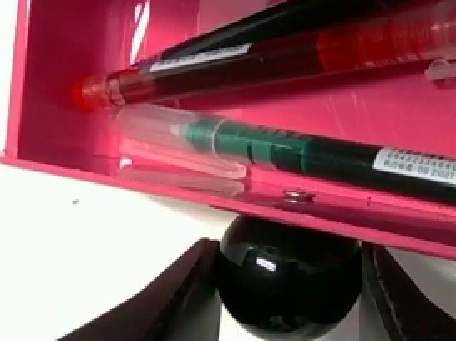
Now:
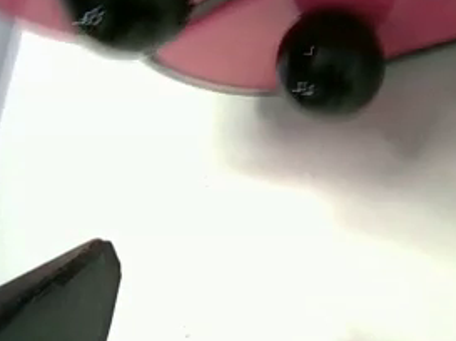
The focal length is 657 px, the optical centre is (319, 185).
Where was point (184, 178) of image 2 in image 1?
hidden
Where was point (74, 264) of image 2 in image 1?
on the gripper
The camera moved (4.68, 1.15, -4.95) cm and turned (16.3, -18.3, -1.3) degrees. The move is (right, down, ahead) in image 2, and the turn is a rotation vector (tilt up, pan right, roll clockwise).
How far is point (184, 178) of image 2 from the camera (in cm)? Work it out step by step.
In image 1: hidden, so can't triangulate
Depth ≈ 31.9 cm
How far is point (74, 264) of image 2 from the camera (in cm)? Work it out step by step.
In image 1: it moves with the camera, so can't triangulate
Depth ≈ 12.5 cm
